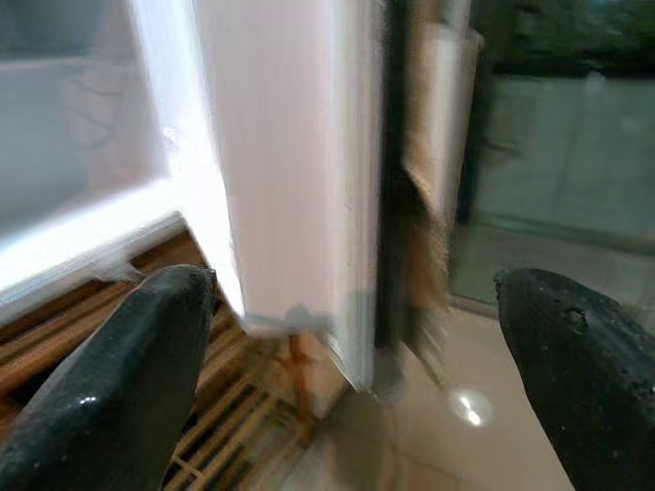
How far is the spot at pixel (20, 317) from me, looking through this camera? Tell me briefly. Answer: Depth: 0.408 meters.
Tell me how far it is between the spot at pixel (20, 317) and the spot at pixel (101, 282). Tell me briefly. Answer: My estimate is 0.082 meters.
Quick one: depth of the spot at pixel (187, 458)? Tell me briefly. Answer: It's roughly 0.663 meters from the lens.
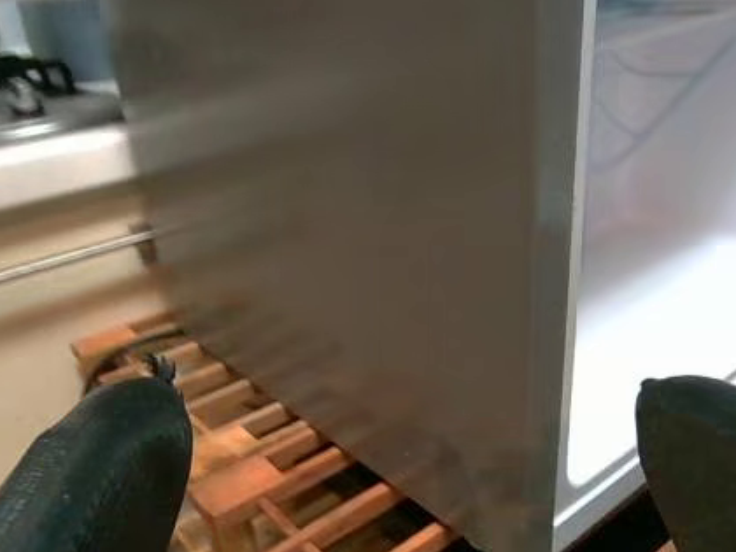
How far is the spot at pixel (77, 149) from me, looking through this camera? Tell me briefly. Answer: Depth: 0.567 meters.
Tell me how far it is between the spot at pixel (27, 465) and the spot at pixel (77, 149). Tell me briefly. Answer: My estimate is 0.547 meters.
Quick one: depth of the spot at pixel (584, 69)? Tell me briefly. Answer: It's roughly 0.239 meters from the lens.
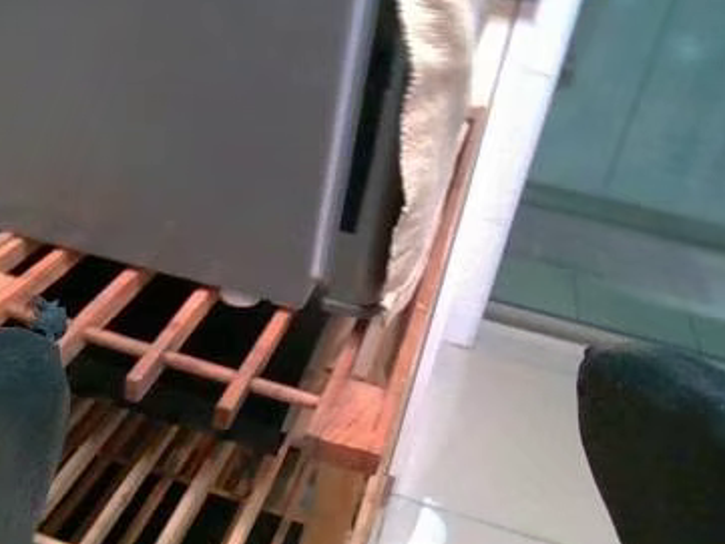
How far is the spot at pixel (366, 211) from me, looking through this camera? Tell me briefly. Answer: Depth: 0.431 meters.
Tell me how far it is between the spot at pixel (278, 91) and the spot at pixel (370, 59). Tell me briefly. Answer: My estimate is 0.050 meters.
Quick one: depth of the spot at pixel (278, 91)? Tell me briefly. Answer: It's roughly 0.412 meters from the lens.
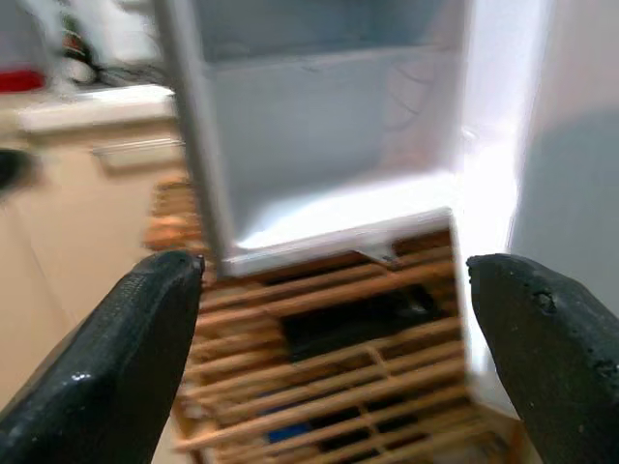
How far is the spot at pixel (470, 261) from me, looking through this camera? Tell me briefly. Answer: Depth: 0.103 meters.
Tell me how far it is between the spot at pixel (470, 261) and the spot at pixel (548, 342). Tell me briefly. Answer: My estimate is 0.034 meters.
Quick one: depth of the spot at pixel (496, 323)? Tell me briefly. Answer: It's roughly 0.090 meters from the lens.
